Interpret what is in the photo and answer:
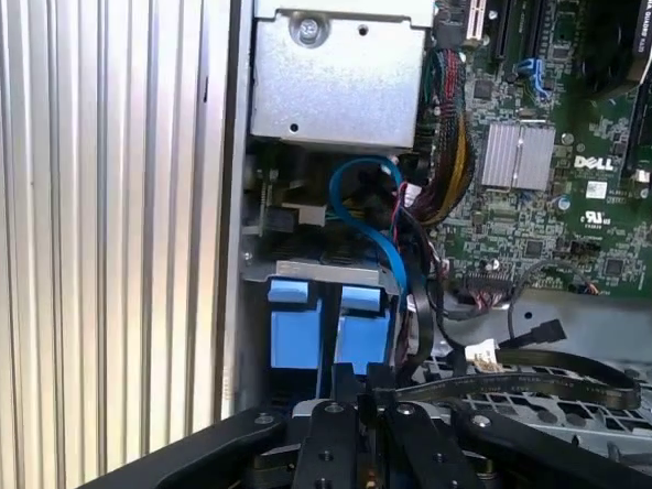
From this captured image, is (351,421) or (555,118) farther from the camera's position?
(555,118)

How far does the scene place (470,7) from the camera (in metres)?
0.27

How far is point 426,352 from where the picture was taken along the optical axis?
22.3cm

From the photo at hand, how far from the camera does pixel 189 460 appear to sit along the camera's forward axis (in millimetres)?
89

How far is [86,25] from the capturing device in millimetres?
325

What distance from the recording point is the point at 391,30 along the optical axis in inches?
6.24

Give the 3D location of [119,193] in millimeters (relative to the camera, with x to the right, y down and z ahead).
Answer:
(-164, -41, 344)

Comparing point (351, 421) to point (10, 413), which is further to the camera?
point (10, 413)

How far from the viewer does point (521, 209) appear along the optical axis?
30.5 centimetres

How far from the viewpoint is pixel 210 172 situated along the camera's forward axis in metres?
0.34

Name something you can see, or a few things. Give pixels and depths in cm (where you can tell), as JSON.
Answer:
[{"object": "black flat cable", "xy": [523, 383]}, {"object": "blue-framed disk", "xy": [296, 339], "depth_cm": 19.0}]

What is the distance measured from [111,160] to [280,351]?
23.9 cm

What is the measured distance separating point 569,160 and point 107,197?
346mm

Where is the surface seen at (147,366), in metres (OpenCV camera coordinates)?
(-0.153, 0.104, 0.369)

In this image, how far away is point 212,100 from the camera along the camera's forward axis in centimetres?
33.0

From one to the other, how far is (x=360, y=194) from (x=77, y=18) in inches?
10.24

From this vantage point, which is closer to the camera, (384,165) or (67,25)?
(384,165)

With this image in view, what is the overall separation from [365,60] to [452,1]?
0.17 m
